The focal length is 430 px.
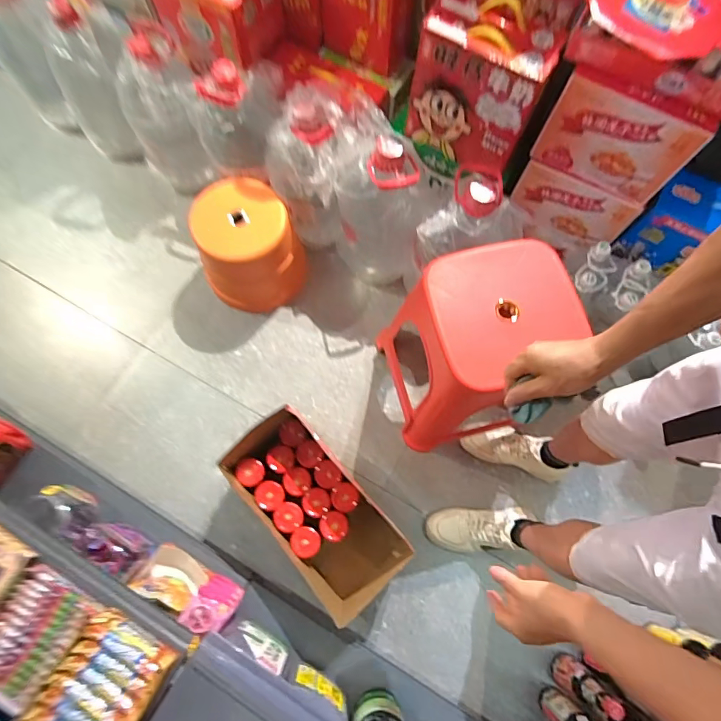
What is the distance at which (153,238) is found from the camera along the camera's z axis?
4.416 feet

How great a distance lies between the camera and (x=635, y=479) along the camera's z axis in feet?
3.873

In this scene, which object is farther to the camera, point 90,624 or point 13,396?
point 13,396

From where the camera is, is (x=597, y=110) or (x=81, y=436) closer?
(x=597, y=110)

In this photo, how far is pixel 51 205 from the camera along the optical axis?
4.418 feet

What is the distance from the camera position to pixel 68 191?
1366mm

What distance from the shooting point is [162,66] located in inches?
42.80

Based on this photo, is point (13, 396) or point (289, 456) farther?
point (13, 396)

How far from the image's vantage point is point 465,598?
112.3cm

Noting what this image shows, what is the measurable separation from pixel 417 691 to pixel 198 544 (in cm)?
61.6

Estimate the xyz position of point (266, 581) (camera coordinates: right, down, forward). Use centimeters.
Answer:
(-23.0, 53.8, 105.8)

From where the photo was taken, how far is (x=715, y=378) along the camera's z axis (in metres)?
0.527

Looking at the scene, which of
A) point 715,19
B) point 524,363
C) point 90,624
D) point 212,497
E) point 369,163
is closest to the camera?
point 524,363

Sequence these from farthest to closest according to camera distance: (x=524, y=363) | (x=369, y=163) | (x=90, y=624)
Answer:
(x=369, y=163)
(x=90, y=624)
(x=524, y=363)

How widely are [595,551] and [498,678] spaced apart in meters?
0.635

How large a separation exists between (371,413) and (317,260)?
1.616 feet

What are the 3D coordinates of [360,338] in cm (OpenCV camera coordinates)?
(0.1, -6.4, 128.5)

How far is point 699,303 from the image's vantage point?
39.7cm

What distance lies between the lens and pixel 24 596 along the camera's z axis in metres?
0.654

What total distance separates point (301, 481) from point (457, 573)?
49.2 centimetres

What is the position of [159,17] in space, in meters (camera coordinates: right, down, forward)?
(-0.490, -0.836, 1.059)

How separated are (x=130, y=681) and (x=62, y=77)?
143.3cm

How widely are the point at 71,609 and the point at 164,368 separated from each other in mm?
694
